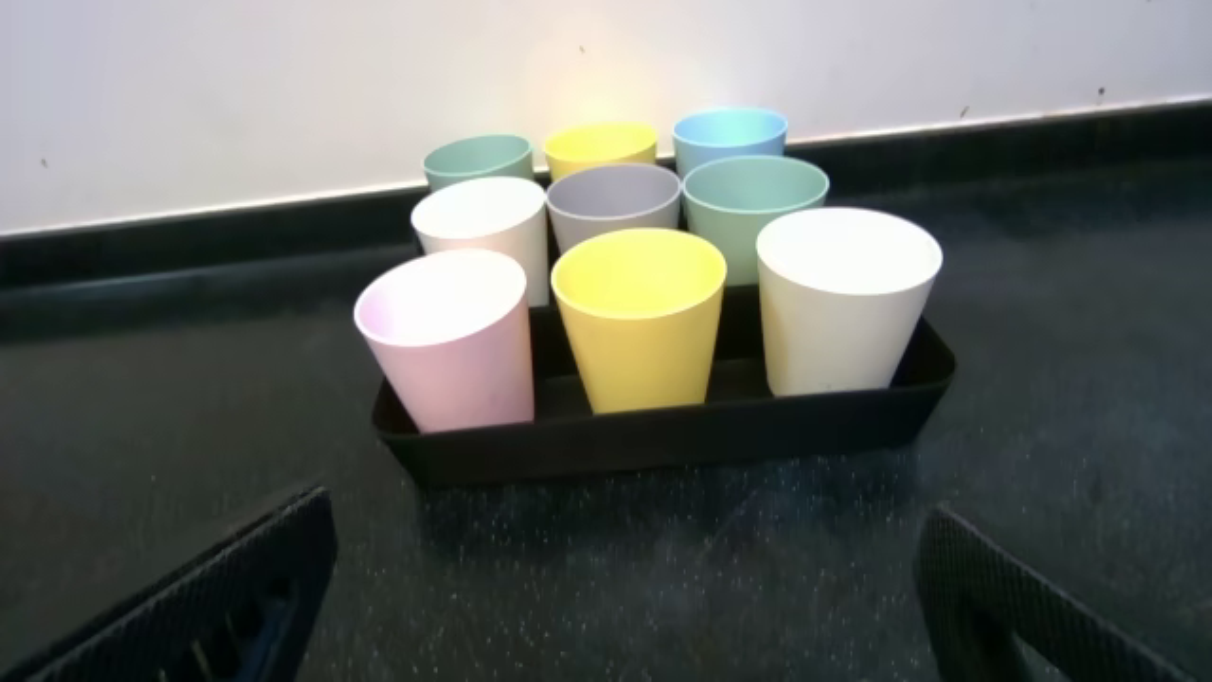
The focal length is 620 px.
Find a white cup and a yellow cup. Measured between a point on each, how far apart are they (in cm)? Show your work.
White cup: at (847, 258), depth ~ 28.4 cm
Yellow cup: at (637, 277), depth ~ 29.9 cm
Difference in the image plane ~ 9.7 cm
Depth difference = 29.9 - 28.4 = 1.5 cm
Straight-line distance = sqrt(difference in the image plane**2 + depth difference**2) = sqrt(9.7**2 + 1.5**2) = 9.8 cm
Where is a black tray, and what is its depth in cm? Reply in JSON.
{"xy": [750, 425], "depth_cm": 26.9}
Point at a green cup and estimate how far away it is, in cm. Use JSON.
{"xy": [743, 190], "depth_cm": 37.2}
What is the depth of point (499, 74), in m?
0.45
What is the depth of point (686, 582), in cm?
24.0
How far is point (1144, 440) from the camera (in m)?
0.27
